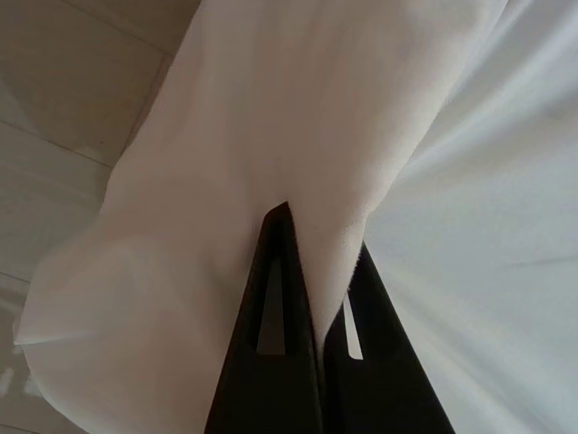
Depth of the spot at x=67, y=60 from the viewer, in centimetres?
64.4 centimetres
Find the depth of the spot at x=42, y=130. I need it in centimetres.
63.1 centimetres
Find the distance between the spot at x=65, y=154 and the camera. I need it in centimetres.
64.0 centimetres
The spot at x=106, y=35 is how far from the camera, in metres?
0.664 metres
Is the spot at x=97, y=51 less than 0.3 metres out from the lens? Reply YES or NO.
NO
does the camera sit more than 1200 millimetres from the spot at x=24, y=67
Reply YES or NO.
NO
